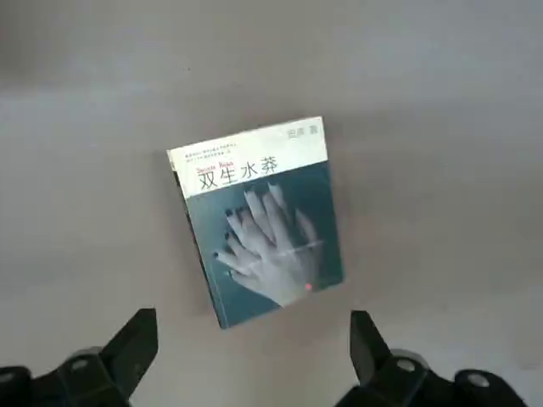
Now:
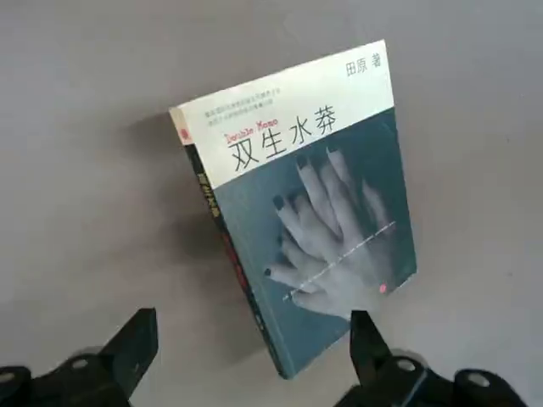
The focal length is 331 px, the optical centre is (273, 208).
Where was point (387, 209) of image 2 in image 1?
[316, 230]
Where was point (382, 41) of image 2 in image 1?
[319, 117]
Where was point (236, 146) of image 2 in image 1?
[203, 175]
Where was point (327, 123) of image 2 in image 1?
[270, 167]
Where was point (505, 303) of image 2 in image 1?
[437, 329]
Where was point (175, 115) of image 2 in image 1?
[168, 154]
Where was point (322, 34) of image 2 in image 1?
[281, 108]
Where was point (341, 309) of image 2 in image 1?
[270, 292]
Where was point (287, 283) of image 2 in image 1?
[228, 264]
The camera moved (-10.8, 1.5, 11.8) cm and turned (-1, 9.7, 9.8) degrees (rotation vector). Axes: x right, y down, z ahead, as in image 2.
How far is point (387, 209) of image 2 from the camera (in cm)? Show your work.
In image 1: (316, 230)
Lens distortion: small
With the camera's turn undone = (316, 230) rotated by (1, -9.7, -9.8) degrees = (263, 221)
Parallax in x = 263 - 387 = -124 px
Pixels from centre = 263 - 273 = -10 px
Depth = (focal length * move right - pixels from centre * move ahead) / parallax = (331 * (-10.8) - (-10) * 11.8) / (-124) = (-3574.8 - (-118)) / (-124) = -3456.8 / (-124) = 27.9 cm
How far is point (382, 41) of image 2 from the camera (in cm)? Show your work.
In image 1: (319, 117)
Lens distortion: small
With the camera's turn undone = (319, 117) rotated by (1, -9.7, -9.8) degrees = (246, 110)
Parallax in x = 246 - 382 = -136 px
Pixels from centre = 246 - 273 = -27 px
Depth = (focal length * move right - pixels from centre * move ahead) / parallax = (331 * (-10.8) - (-27) * 11.8) / (-136) = (-3574.8 - (-318.6)) / (-136) = -3256.2 / (-136) = 23.9 cm
